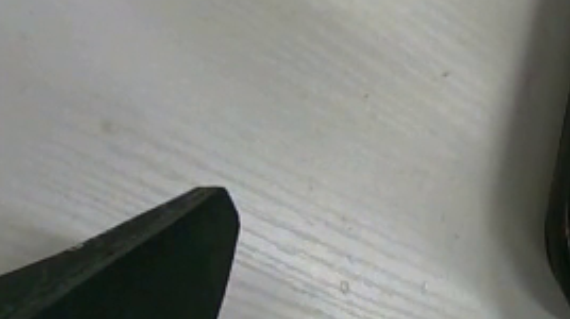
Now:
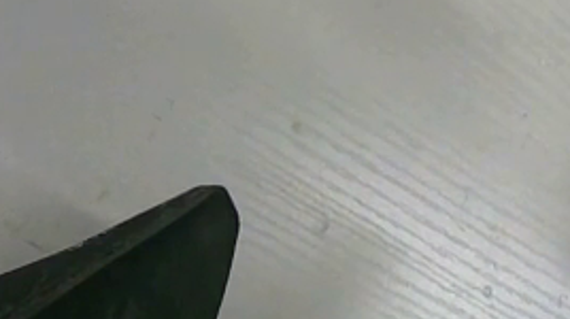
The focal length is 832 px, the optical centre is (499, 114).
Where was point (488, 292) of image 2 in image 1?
[345, 288]
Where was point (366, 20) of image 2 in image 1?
[180, 3]
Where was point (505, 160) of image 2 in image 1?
[349, 145]
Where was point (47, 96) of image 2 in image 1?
out of view
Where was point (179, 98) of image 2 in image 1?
out of view
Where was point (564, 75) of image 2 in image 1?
[404, 52]
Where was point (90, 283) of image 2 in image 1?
on the gripper
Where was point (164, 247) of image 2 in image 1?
on the gripper
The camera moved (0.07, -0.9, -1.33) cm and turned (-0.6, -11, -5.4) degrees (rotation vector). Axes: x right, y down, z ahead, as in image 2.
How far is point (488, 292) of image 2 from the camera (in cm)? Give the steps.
Same point in image 1: (345, 288)
Lens distortion: small
Corrected for the turn = (345, 288) rotated by (0.6, 11, 5.4) degrees = (491, 268)
Parallax in y = 268 − 292 = -24 px
Pixels from centre = 268 − 114 = 154 px
Depth = (focal length × move down − pixels from centre × move ahead) / parallax = (832 × (-0.9) − 154 × (-1.33)) / (-24) = (-748.8 − (-204.82)) / (-24) = -543.98 / (-24) = 22.7 cm
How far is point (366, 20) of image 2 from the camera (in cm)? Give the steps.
Same point in image 1: (180, 3)
Lens distortion: small
Corrected for the turn = (180, 3) rotated by (0.6, 11, 5.4) degrees = (363, -21)
Parallax in y = -21 − 20 = -41 px
Pixels from centre = -21 − 114 = -135 px
Depth = (focal length × move down − pixels from centre × move ahead) / parallax = (832 × (-0.9) − (-135) × (-1.33)) / (-41) = (-748.8 − 179.55) / (-41) = -928.35 / (-41) = 22.6 cm
